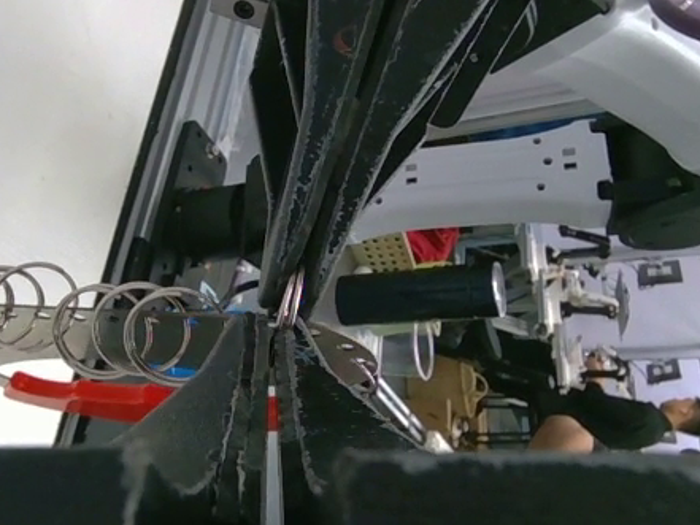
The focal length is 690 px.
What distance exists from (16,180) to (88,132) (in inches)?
3.26

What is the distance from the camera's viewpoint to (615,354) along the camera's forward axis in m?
4.341

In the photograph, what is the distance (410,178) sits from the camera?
51.6cm

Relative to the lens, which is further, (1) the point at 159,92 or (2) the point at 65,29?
(1) the point at 159,92

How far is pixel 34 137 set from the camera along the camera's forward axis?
17.01 inches

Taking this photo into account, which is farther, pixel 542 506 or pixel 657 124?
pixel 657 124

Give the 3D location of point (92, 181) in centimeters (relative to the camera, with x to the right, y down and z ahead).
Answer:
(-18.8, -5.9, 48.3)

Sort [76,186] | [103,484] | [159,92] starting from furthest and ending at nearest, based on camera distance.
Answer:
[159,92] → [76,186] → [103,484]

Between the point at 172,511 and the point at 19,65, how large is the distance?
45.8 centimetres

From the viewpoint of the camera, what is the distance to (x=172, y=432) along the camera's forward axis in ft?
0.263

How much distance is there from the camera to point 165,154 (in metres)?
0.566

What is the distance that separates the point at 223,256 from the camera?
57.0cm

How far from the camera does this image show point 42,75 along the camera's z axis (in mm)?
443

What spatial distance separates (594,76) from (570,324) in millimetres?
4200

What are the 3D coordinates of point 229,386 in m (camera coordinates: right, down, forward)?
(-0.017, 0.017, 0.097)

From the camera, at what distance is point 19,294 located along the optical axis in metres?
0.408

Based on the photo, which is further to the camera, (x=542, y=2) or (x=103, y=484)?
(x=542, y=2)

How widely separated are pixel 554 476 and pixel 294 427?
2.08 inches

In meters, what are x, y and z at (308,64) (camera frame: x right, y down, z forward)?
(-0.009, -0.041, 0.140)

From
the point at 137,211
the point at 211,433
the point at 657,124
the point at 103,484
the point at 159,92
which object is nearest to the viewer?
the point at 103,484

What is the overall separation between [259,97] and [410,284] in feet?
2.419

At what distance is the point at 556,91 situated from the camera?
0.791 meters

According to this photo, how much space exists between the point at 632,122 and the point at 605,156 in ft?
0.184
